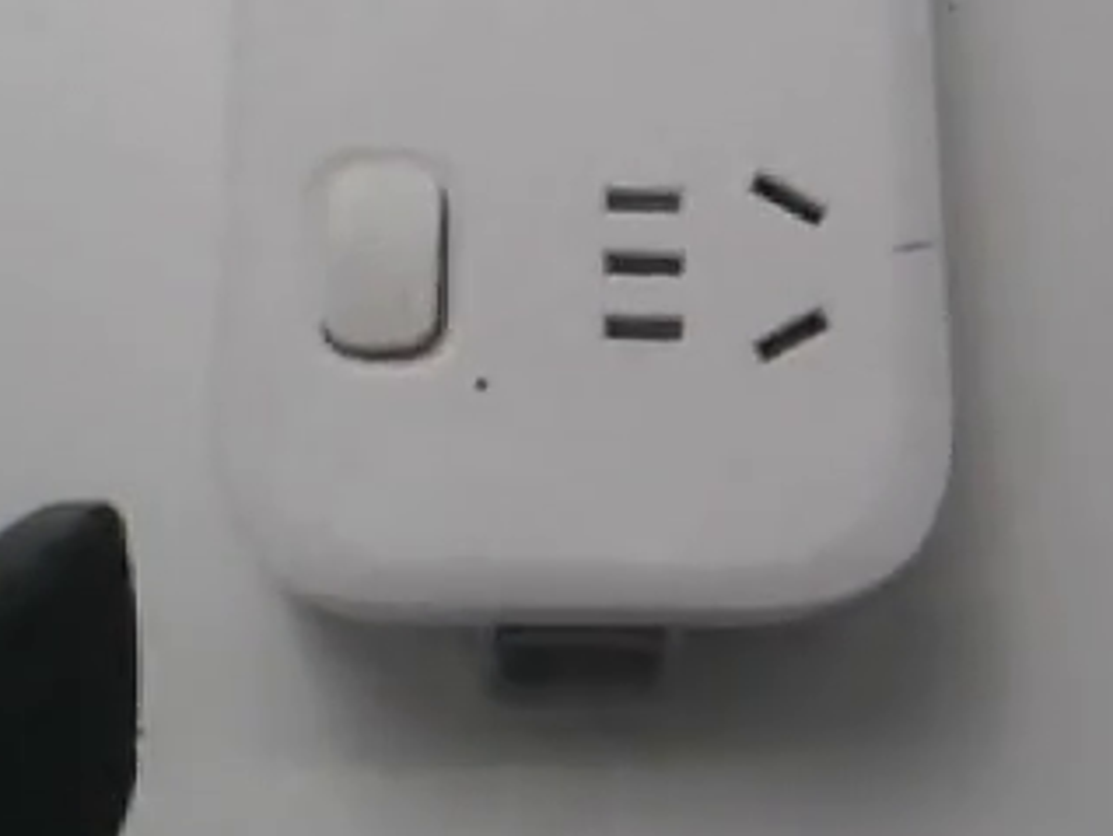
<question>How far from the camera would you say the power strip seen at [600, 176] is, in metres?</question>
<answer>0.172</answer>
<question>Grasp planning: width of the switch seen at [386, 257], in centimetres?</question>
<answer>1.2</answer>
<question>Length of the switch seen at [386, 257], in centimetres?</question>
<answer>2.0</answer>
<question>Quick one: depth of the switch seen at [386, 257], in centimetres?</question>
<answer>16.8</answer>
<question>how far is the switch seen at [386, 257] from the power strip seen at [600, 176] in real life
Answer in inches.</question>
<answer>0.9</answer>
